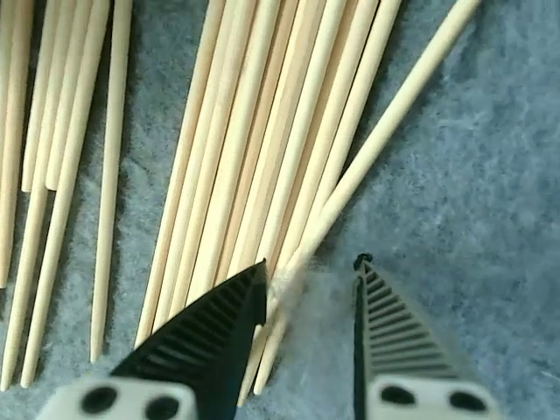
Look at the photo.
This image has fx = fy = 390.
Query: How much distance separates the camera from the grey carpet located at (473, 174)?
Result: Around 124 mm.
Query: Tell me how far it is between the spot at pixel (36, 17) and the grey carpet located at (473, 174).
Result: Around 161 mm.
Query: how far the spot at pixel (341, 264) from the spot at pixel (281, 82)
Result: Around 66 mm.
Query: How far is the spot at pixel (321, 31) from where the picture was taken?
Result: Around 119 mm.
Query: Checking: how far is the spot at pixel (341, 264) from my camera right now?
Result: Around 143 mm.
